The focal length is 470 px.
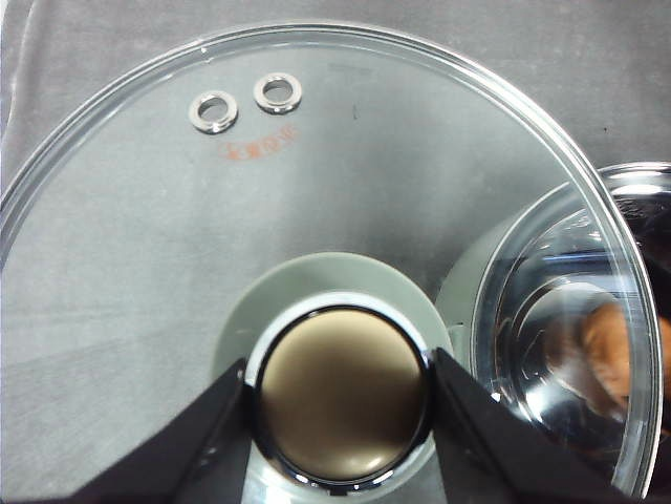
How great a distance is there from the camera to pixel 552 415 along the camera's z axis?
1.164ft

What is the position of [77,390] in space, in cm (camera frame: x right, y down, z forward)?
(-22.6, 11.5, 39.7)

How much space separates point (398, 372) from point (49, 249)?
0.423 m

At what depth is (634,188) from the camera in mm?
305

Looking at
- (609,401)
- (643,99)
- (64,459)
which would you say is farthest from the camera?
(643,99)

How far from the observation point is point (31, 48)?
18.82 inches

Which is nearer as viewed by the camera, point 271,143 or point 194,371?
point 194,371

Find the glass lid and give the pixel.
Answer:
(158, 210)

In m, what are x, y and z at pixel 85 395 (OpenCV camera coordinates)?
(-0.218, 0.119, 0.396)

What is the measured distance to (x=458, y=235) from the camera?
0.431m

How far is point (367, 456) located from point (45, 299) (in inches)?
16.08

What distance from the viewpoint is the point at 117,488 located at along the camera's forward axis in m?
0.070

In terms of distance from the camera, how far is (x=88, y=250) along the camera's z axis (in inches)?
16.82

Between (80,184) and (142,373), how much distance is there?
18.5cm

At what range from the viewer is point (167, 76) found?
6.37 inches

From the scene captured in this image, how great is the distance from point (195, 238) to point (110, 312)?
94mm

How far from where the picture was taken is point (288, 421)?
0.107 metres

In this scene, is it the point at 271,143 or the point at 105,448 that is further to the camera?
the point at 271,143
